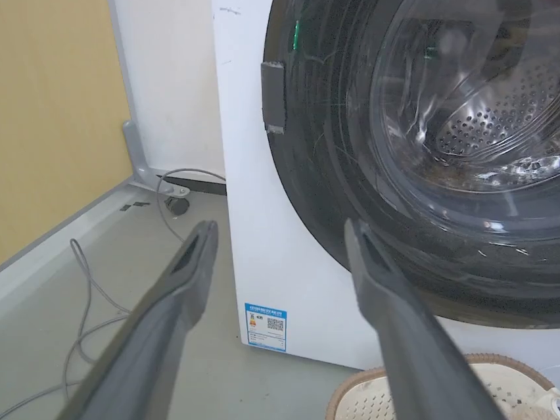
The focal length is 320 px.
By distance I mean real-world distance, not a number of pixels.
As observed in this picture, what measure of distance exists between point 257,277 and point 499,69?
0.381m

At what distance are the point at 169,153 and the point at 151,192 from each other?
0.532ft

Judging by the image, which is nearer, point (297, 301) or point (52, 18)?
point (297, 301)

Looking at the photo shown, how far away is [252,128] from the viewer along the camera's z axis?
34.5cm

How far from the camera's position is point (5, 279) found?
712 millimetres

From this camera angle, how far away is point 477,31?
28.0cm

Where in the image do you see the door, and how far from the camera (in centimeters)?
[330, 179], 33.1 centimeters

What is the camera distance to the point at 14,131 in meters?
0.675

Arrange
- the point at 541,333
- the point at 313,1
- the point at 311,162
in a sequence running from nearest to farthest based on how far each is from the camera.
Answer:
the point at 313,1, the point at 311,162, the point at 541,333

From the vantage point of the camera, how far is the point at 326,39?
0.865 ft

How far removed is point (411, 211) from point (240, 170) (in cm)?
20.2

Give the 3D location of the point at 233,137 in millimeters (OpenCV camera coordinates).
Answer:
(-51, -80, 358)

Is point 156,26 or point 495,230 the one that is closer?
point 495,230

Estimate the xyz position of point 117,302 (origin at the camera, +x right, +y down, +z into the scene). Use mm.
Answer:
(-354, 203, 709)

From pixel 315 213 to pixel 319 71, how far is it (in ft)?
0.469

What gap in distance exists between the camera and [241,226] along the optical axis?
0.426 m

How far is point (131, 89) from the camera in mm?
971

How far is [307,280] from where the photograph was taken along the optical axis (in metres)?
0.450
